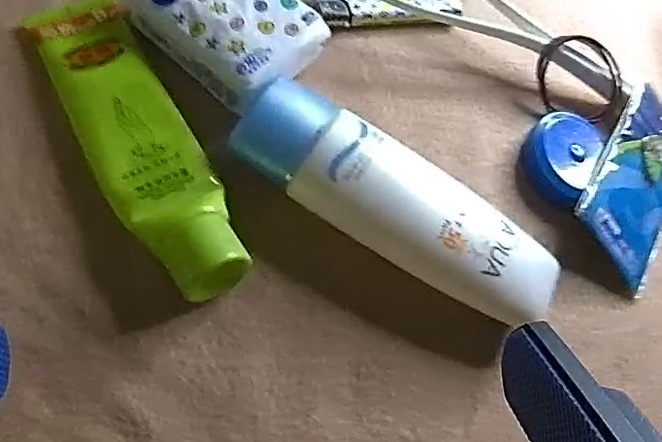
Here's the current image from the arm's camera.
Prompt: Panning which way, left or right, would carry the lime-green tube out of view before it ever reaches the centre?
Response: right

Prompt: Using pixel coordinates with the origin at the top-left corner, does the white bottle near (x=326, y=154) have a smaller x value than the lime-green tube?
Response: no

